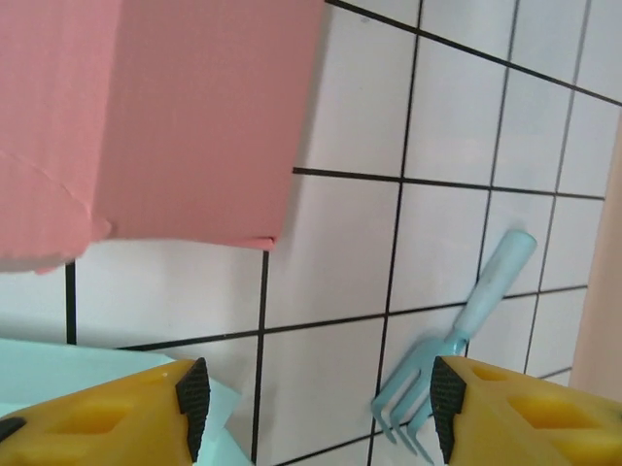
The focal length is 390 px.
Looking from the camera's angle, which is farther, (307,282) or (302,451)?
(302,451)

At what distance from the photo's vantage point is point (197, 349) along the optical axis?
218 millimetres

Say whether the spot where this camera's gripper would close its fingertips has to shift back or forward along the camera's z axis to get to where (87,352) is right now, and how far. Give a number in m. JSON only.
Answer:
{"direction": "forward", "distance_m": 0.088}

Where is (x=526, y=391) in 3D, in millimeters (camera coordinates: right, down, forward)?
(40, 29, 70)

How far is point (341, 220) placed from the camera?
25.2cm

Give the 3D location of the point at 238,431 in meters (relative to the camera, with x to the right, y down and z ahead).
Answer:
(-0.046, 0.123, 0.241)

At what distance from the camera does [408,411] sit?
31.6 centimetres

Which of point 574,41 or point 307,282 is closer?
point 307,282

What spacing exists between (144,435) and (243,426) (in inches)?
7.93

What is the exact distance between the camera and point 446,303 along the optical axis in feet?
1.043

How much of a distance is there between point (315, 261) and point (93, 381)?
0.137 m

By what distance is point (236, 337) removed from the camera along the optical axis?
229 millimetres

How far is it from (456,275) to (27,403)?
0.293m

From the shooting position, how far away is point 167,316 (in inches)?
8.14

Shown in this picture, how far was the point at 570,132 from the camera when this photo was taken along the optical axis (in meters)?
0.366

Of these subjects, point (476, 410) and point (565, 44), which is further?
point (565, 44)

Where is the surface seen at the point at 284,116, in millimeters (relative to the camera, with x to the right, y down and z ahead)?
(-14, -63, 200)

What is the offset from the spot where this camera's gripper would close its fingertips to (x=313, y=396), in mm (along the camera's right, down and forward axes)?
(0, 76, 172)

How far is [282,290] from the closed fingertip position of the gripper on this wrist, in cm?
14.7

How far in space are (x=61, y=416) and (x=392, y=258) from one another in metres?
0.238

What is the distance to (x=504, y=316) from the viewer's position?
364 millimetres

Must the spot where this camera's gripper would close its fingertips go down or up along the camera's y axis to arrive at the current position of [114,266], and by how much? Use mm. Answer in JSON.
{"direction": "up", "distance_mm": 20}

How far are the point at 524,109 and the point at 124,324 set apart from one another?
0.344 meters

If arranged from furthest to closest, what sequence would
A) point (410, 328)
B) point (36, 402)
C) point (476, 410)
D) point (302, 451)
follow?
point (410, 328), point (302, 451), point (36, 402), point (476, 410)

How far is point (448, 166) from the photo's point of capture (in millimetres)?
292

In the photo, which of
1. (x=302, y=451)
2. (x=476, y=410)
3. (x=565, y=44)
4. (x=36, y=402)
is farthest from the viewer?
(x=565, y=44)

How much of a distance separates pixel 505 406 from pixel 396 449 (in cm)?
29.4
